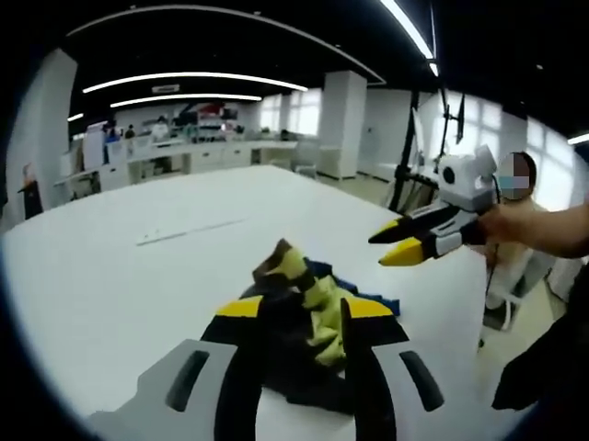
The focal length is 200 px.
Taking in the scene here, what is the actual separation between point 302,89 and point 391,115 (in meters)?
2.705

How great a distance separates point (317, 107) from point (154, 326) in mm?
5549

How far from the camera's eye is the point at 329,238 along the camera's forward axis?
1.436ft

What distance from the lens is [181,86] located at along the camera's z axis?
4033 millimetres

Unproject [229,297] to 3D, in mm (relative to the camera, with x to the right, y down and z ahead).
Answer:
(-106, 119, 252)

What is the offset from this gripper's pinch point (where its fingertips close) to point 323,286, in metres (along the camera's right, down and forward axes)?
(0.029, 0.038, 0.108)

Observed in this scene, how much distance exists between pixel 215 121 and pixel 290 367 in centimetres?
623.7

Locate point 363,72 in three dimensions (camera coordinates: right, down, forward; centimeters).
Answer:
(143.9, -341.7, 357.0)

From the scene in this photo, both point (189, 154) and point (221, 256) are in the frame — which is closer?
point (221, 256)

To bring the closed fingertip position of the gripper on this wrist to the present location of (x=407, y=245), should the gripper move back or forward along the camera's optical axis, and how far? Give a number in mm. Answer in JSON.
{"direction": "forward", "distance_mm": 62}

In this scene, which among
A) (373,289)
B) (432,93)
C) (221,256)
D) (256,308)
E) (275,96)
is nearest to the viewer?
(256,308)

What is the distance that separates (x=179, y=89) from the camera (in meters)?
4.059

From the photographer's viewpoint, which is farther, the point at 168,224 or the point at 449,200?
the point at 168,224

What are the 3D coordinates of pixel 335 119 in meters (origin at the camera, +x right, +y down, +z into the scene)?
(0.749, -2.185, 4.053)

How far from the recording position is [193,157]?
1928mm

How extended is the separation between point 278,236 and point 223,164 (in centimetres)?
208.1

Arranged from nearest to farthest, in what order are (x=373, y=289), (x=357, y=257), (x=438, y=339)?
(x=438, y=339) < (x=373, y=289) < (x=357, y=257)

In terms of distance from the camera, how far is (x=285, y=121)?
551.6cm

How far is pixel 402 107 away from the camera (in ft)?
12.202

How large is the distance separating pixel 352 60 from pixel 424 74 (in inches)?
68.03

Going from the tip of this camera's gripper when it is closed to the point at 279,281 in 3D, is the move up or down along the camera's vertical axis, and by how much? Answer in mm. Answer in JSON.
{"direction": "down", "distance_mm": 25}

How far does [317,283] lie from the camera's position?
0.217 m

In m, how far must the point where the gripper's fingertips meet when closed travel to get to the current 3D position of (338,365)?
0.134

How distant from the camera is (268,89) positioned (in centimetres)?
531.8

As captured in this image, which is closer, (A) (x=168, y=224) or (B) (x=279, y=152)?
(A) (x=168, y=224)

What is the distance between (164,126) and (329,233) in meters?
5.934

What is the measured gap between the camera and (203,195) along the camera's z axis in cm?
60.7
